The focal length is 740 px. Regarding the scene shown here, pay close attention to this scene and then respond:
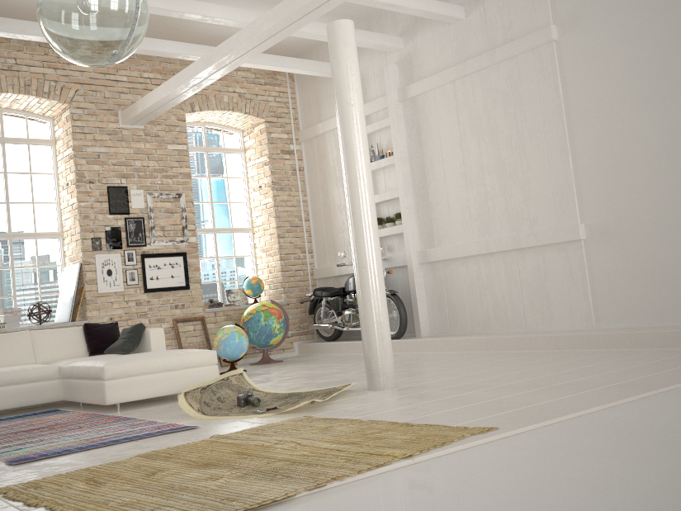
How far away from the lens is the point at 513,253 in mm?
9056

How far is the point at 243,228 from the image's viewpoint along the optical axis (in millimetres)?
11849

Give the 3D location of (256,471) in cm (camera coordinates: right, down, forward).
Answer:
(-39, 100, 338)

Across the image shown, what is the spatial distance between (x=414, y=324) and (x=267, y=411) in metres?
4.96

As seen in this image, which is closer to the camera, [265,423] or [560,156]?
[265,423]

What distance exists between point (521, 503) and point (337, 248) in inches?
349

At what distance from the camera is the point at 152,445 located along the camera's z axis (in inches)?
172

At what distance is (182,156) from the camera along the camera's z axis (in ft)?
34.4

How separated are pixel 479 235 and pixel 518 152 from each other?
1.14 m

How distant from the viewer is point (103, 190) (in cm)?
963

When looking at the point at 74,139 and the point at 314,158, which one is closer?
the point at 74,139

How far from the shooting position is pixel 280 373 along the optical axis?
8472mm

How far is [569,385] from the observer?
540 centimetres

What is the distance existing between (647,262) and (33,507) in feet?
21.7

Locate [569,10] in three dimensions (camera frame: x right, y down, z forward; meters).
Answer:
(2.49, -2.69, 8.39)

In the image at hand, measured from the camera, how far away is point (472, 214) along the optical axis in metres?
9.48

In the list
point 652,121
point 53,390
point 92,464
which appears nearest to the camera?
point 92,464

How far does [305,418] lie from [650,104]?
16.8 ft

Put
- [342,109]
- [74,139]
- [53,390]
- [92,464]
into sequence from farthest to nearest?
[74,139], [53,390], [342,109], [92,464]

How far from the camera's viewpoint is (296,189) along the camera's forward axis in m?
11.8

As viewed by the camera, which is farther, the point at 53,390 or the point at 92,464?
the point at 53,390

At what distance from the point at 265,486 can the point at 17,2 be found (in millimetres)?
7732

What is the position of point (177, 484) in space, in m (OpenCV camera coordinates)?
(-0.73, 1.03, 3.25)
